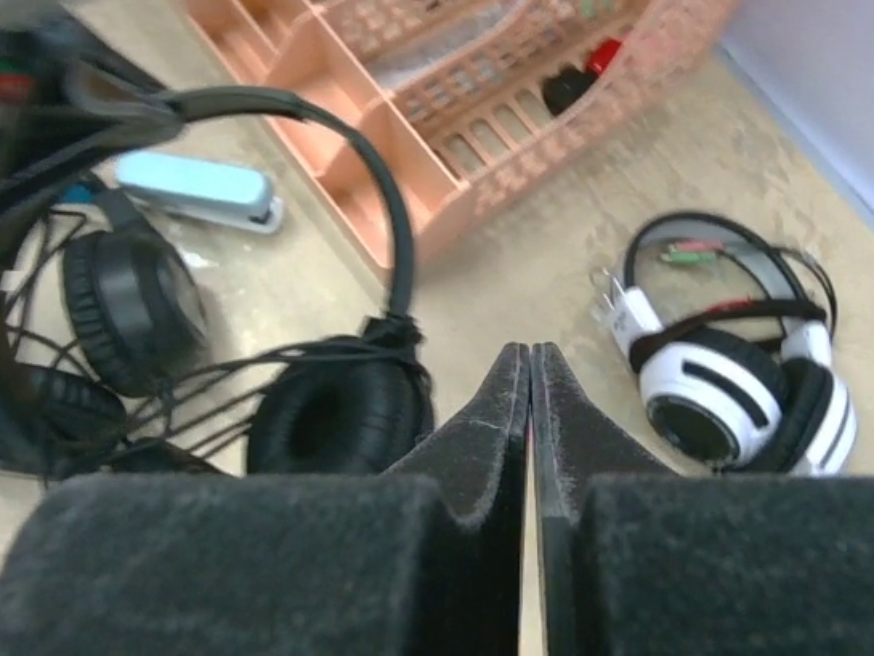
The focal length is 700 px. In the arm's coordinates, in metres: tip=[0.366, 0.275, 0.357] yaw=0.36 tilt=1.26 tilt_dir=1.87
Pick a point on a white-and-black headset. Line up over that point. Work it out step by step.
White-and-black headset: pixel (752, 411)
Where the gripper would land: (451, 485)
Offset right in the picture ≈ 0.175 m
Offset up in the picture ≈ 0.038 m
Picture right, in the arm's axes = (cos(yaw), sin(yaw)) = (cos(0.36), sin(0.36)) = (0.936, 0.352)
Picture up, in the arm's axes = (-sin(yaw), cos(yaw)) = (-0.352, 0.936)
Move = offset right × picture right + offset up × picture up = 0.175 × (0.936, 0.352) + 0.038 × (-0.352, 0.936) = (0.150, 0.097) m
Target = tip + move = (0.366, 0.275) + (0.150, 0.097) = (0.516, 0.372) m
Length of the move = √(0.150² + 0.097²) = 0.179 m
Already lined up (within 0.02 m)? 0.179 ≥ 0.02, so no
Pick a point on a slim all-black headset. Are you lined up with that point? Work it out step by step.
Slim all-black headset: pixel (342, 416)
Where the gripper would land: (451, 485)
Offset right in the picture ≈ -0.049 m
Offset up in the picture ≈ 0.003 m
Picture right, in the arm's axes = (cos(yaw), sin(yaw)) = (cos(0.36), sin(0.36)) = (0.936, 0.352)
Picture up, in the arm's axes = (-sin(yaw), cos(yaw)) = (-0.352, 0.936)
Move = offset right × picture right + offset up × picture up = -0.049 × (0.936, 0.352) + 0.003 × (-0.352, 0.936) = (-0.047, -0.014) m
Target = tip + move = (0.366, 0.275) + (-0.047, -0.014) = (0.319, 0.261) m
Length of the move = √((-0.047)² + (-0.014)²) = 0.049 m
Lined up (within 0.02 m)? 0.049 ≥ 0.02, so no
